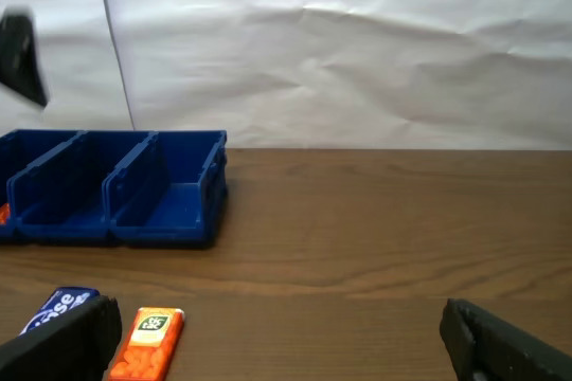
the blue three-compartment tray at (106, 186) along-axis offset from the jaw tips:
9.0 inches
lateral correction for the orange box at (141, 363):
left by 4.2 inches
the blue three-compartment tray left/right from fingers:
left by 7.1 inches
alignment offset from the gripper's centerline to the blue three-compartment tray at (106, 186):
left by 7.1 inches, down by 3.3 inches
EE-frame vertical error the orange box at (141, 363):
down by 6.0 inches
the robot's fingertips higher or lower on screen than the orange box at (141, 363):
higher
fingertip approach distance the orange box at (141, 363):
3.4 inches
